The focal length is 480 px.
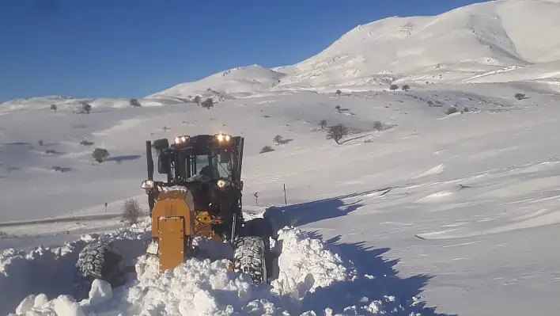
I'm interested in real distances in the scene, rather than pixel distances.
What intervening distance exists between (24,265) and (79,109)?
69215 mm

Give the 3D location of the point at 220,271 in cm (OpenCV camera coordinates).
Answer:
(-75, 143, 611)

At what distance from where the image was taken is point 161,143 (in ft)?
30.3

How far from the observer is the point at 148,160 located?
8977mm

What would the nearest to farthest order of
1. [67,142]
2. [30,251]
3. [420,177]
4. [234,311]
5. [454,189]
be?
[234,311] < [30,251] < [454,189] < [420,177] < [67,142]

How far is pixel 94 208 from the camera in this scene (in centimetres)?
2462

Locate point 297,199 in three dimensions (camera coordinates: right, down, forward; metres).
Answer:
(0.75, 1.81, 21.27)

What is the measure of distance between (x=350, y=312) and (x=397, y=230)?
5.94 metres

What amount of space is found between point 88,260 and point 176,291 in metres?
2.26

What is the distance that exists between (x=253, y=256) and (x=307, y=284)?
0.83 meters

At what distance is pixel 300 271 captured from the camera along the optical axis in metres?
7.15

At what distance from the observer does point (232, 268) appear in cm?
675

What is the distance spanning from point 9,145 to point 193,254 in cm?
4178

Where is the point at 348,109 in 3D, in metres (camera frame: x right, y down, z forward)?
(8.36, -5.90, 59.12)

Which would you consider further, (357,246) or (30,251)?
(357,246)

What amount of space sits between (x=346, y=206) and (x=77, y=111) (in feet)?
197

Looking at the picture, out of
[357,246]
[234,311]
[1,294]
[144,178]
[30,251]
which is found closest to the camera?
[234,311]

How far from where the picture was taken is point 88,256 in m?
7.01

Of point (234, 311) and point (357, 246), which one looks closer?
point (234, 311)

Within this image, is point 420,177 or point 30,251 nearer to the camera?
point 30,251

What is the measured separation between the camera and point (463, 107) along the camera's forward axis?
57188 millimetres

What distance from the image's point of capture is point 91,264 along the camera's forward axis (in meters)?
6.91

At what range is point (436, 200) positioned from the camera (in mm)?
13102
